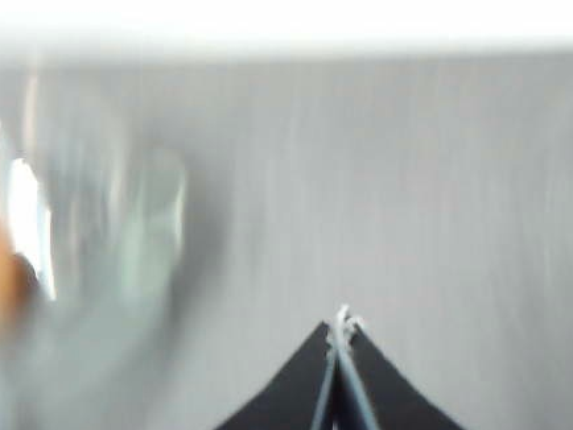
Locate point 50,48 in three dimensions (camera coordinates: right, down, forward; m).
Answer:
(-0.297, -0.212, 0.794)

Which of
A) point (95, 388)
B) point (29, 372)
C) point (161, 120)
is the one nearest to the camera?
point (29, 372)

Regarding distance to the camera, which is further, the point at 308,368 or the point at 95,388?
the point at 95,388

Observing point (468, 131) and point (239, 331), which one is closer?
point (239, 331)

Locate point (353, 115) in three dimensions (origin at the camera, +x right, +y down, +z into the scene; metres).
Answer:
(0.077, -0.116, 0.685)

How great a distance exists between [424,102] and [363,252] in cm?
23.6

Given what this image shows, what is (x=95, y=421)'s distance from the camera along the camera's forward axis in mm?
467

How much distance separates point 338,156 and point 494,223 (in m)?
0.182

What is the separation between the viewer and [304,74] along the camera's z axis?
738 mm

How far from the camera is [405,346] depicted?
1.592 feet

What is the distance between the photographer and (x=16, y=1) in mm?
806

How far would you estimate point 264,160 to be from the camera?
2.129 feet

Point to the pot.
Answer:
(83, 277)

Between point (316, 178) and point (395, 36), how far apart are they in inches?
10.52

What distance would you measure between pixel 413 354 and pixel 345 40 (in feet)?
1.490

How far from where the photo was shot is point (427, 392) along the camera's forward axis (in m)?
0.457

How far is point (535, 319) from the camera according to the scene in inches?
19.27

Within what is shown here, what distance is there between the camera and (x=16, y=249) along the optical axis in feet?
1.510
